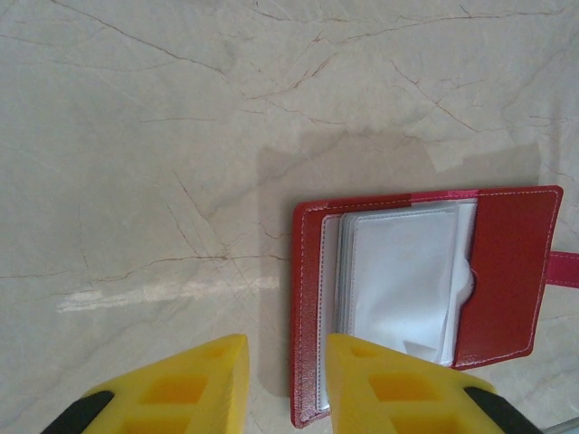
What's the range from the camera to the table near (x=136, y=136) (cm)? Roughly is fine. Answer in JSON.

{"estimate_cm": 12}

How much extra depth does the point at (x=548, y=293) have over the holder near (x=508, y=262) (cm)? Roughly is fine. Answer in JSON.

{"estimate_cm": 3}

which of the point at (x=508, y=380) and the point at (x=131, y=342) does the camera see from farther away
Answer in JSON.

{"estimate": "point at (x=508, y=380)"}

